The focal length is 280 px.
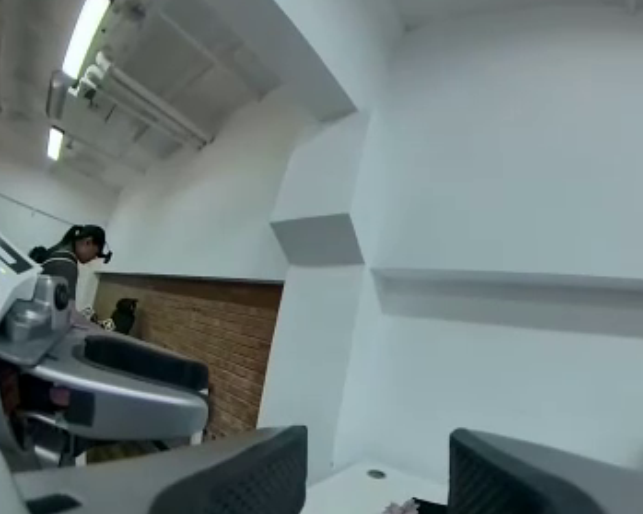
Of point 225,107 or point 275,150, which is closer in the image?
point 275,150

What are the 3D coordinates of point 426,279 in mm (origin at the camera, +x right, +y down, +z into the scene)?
(401, 81, 1015)

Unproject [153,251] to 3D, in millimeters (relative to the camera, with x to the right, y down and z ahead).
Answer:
(-1701, -86, 2747)

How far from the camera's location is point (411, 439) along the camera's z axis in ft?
2.756

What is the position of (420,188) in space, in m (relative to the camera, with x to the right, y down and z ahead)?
(0.370, -0.269, 1.014)

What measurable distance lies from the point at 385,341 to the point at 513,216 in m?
0.664

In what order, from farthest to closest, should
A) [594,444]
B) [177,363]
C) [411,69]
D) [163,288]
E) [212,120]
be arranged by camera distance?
[212,120] → [163,288] → [411,69] → [594,444] → [177,363]

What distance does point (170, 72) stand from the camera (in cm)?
236.0

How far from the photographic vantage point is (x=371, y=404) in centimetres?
98.7

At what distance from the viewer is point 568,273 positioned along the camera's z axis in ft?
1.961

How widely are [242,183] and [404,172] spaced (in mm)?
1285

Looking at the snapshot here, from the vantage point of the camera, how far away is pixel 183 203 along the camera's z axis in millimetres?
2628

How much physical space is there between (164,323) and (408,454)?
2.347 metres

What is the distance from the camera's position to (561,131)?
2.423 ft

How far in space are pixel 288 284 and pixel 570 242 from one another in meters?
1.087

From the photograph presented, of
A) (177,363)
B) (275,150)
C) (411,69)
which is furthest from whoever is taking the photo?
(275,150)

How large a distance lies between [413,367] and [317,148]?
38.91 inches

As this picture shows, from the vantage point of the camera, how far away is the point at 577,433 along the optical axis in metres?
0.515

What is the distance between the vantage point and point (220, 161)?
2.425 metres

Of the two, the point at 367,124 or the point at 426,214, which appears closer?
the point at 426,214

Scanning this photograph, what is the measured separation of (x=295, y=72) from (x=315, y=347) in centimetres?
109.5

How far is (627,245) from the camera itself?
19.85 inches

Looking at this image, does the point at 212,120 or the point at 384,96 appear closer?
the point at 384,96
